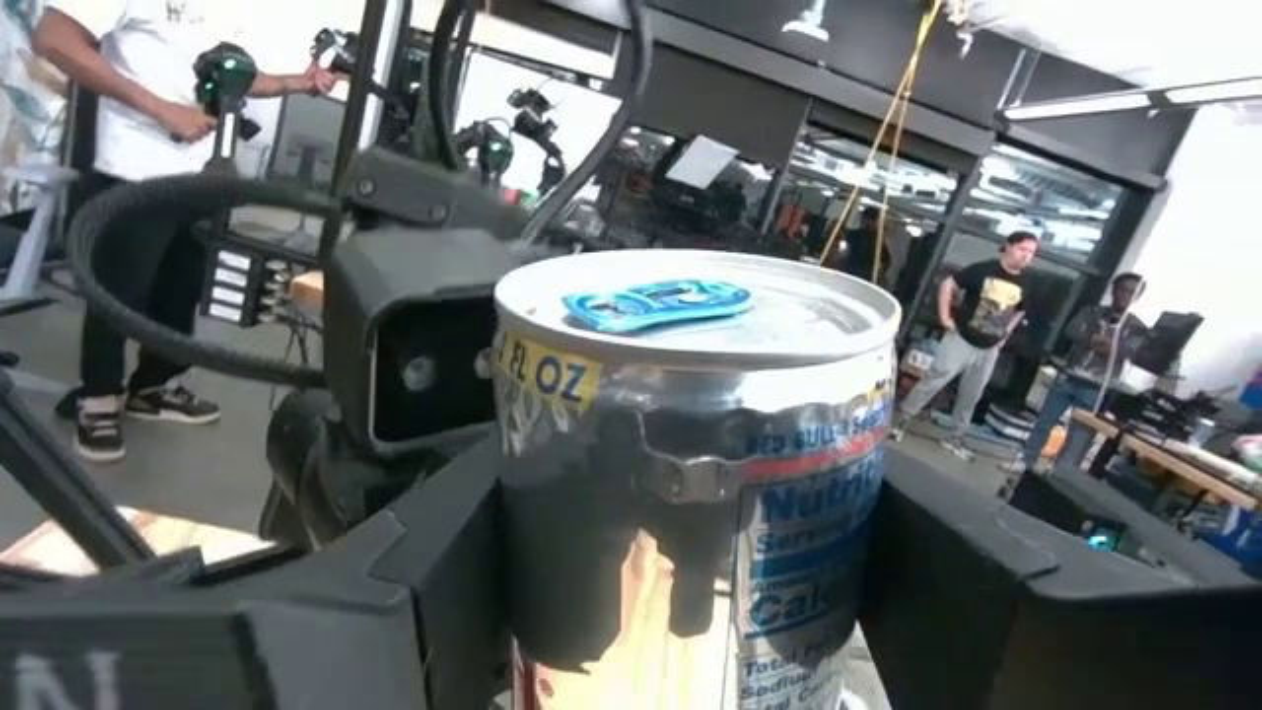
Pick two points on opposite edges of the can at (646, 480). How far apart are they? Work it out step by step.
Physical span ≈ 4.6 cm
Opposite edges: (503, 480), (880, 480)
Apparent span = 880 - 503 = 377 px
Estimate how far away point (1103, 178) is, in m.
4.116
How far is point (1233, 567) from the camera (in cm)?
245.4
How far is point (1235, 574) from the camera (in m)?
2.424
